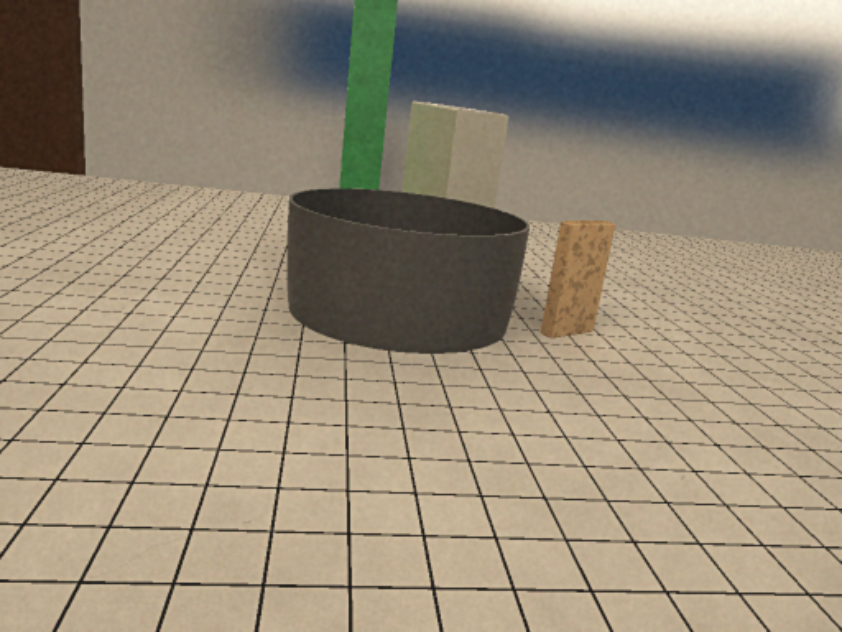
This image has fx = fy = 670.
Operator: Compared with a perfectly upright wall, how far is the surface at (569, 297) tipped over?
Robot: 0 deg
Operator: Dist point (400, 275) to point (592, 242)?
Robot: 10.7 centimeters
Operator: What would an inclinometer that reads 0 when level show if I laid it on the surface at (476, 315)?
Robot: 86 deg
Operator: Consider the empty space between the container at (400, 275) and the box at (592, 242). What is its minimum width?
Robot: 1.4 centimeters
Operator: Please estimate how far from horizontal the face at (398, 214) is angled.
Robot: 89 deg
